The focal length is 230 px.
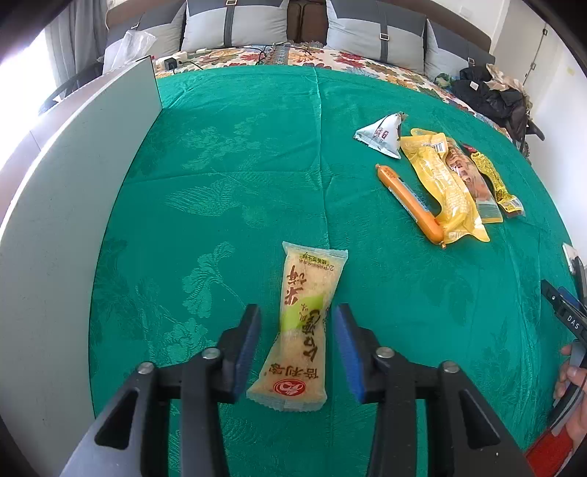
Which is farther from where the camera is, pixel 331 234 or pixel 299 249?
pixel 331 234

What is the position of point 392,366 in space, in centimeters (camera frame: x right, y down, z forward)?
(3.3, 3.9, 6.5)

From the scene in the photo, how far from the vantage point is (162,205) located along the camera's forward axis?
0.166 metres

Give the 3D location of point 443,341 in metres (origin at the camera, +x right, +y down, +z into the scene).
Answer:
(0.108, 0.066, 0.131)

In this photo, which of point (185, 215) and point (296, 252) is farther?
point (185, 215)

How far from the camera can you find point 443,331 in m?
0.135

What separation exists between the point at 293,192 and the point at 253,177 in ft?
0.127

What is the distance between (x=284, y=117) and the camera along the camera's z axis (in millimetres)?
241

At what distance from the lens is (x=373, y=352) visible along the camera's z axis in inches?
2.93

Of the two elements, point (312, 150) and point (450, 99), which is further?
point (450, 99)

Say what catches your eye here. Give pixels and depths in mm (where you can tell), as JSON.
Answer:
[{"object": "green cloth", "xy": [228, 191], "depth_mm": 177}, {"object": "yellow corn pack", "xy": [444, 187], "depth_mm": 182}, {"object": "thin yellow strip pack", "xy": [493, 180]}, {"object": "pale rice-cracker packet", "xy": [304, 323], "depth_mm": 113}, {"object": "orange sausage", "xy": [409, 202], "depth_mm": 174}, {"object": "nut pack", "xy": [469, 176], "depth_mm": 195}]

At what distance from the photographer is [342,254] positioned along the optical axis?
0.149 meters

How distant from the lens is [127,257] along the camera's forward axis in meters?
0.141

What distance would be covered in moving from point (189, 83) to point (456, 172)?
459mm

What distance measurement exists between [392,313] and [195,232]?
152 mm

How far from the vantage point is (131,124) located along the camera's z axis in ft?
0.582

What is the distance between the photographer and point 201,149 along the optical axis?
0.202 meters

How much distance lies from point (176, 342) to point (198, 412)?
90 millimetres
